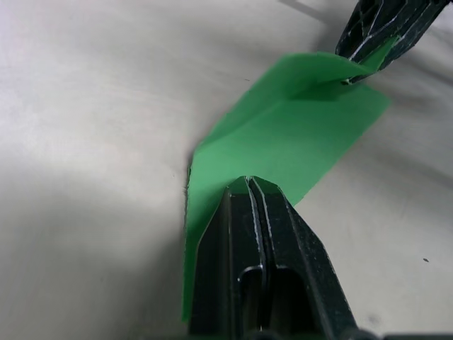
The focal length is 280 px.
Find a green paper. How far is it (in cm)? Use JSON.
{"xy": [298, 120], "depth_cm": 12.6}
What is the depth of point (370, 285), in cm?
9.2
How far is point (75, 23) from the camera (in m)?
0.130
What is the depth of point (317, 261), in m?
0.061
